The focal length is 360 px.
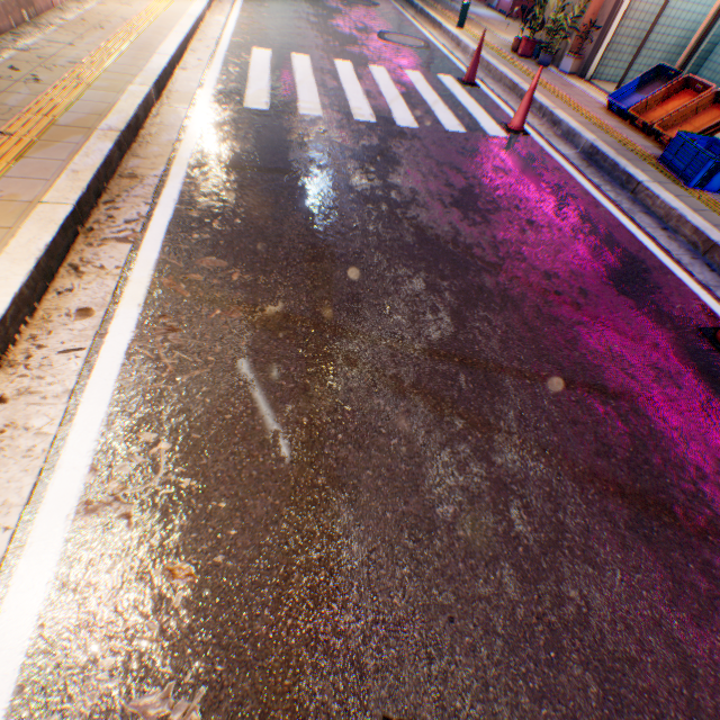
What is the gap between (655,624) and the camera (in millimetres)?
1711

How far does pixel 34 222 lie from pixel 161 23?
248 inches

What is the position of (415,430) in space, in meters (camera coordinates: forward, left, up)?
(2.18, -0.34, -0.43)

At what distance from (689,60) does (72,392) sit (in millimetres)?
10038

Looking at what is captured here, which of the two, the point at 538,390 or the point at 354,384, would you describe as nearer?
the point at 354,384

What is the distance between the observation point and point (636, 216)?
180 inches

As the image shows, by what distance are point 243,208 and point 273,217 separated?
309 millimetres

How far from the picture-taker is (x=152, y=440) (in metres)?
1.92

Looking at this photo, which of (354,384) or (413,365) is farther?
(413,365)

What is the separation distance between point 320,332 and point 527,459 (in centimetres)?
157

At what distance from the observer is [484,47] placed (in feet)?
30.3

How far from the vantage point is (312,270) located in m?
2.99

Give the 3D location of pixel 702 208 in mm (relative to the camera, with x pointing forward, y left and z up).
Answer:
(4520, -4301, 1900)

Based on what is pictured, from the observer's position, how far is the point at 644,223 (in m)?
4.47

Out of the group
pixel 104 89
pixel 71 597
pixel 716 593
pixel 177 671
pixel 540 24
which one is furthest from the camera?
pixel 540 24

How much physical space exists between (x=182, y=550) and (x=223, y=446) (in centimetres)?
52

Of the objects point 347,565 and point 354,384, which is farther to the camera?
point 354,384

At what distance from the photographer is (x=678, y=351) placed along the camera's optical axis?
3.02 metres

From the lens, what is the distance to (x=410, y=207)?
390 cm

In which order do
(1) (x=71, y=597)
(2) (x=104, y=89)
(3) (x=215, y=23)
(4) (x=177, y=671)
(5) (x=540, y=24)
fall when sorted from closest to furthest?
1. (4) (x=177, y=671)
2. (1) (x=71, y=597)
3. (2) (x=104, y=89)
4. (3) (x=215, y=23)
5. (5) (x=540, y=24)

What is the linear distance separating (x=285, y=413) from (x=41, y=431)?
48.4 inches

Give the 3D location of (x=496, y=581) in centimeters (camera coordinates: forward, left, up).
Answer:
(173, -66, -106)

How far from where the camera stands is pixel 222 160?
3.95 m
